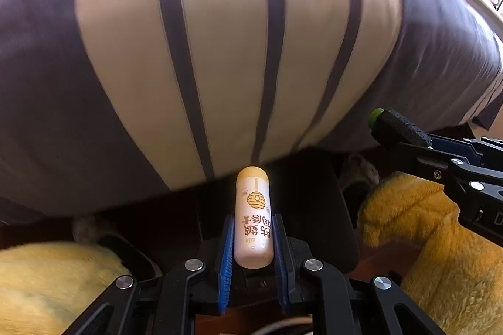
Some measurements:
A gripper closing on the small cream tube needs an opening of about two centimetres.
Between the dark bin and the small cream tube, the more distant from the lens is the dark bin.
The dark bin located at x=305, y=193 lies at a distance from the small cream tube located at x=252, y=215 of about twenty centimetres.
